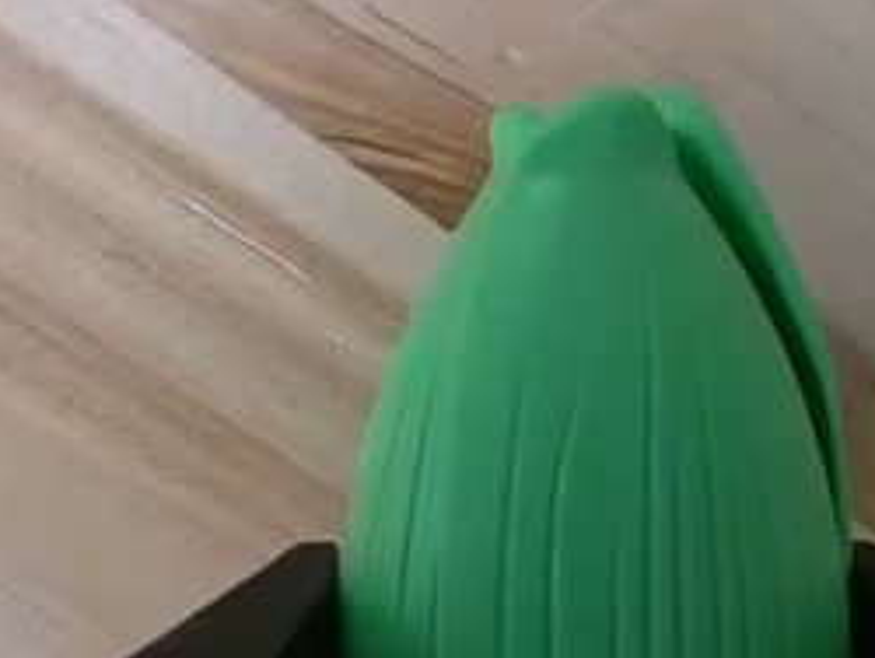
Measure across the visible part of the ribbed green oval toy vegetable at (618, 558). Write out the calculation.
Actual size: about 4.2 cm
Edges: (344, 558), (845, 558)
Size in the image = 845 - 344 = 501 px
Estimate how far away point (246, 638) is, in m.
0.082
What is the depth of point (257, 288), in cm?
12.2
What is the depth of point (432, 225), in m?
0.122
